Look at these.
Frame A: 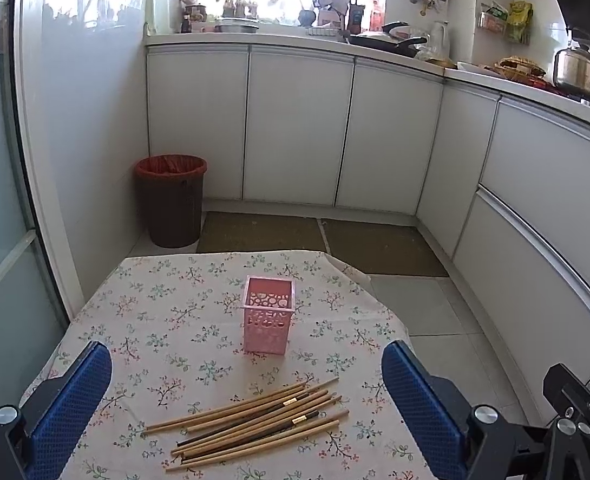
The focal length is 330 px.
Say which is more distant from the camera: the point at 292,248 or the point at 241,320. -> point at 292,248
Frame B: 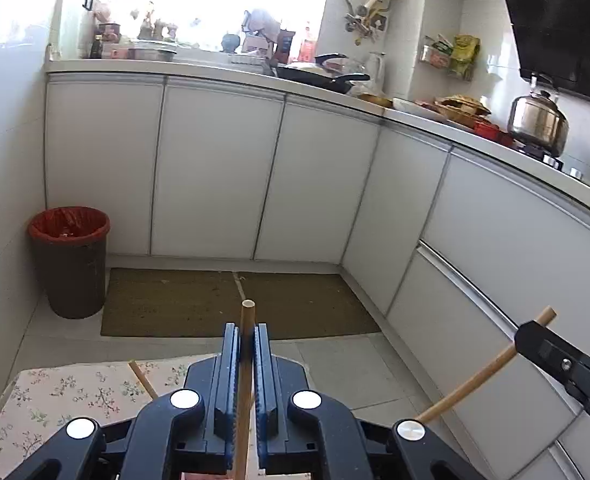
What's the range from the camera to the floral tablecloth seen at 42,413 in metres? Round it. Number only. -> 0.35
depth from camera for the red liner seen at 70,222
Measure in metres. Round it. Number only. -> 0.91
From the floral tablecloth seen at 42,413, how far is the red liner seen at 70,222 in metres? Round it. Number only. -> 0.73
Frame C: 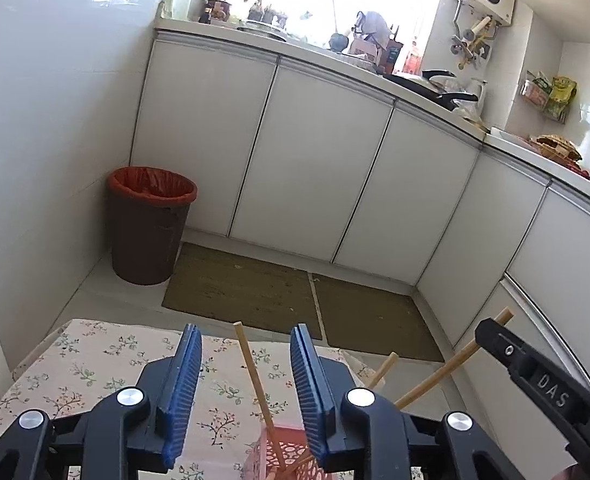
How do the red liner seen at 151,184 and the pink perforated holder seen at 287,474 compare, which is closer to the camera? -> pink perforated holder
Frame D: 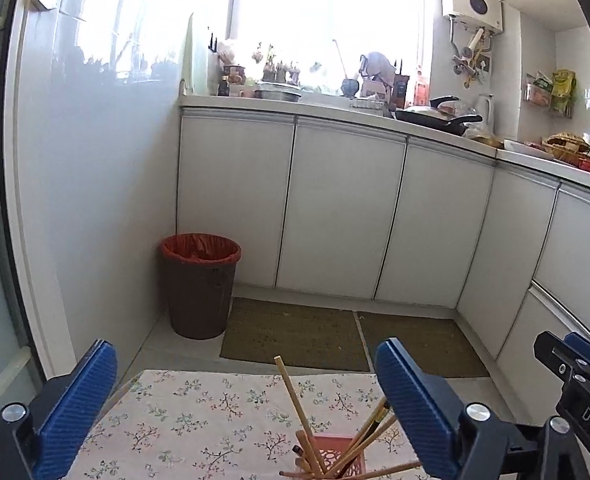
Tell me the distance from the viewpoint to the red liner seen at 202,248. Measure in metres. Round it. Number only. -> 1.14
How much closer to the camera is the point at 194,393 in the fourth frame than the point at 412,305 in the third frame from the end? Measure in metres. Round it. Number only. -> 0.53
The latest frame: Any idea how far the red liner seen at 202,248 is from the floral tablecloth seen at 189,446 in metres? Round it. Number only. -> 0.81
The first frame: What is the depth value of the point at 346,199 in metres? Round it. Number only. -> 1.46
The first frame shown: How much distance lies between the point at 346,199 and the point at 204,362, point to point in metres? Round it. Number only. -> 1.11
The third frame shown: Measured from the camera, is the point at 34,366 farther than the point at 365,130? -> No.
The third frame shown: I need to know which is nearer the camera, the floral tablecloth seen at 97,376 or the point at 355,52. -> floral tablecloth seen at 97,376
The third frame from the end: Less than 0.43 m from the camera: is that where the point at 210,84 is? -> No.
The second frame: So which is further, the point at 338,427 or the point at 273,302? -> point at 273,302
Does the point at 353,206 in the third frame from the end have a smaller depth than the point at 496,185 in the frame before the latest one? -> No.
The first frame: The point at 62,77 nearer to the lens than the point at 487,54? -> Yes.
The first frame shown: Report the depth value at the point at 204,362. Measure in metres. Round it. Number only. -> 0.48
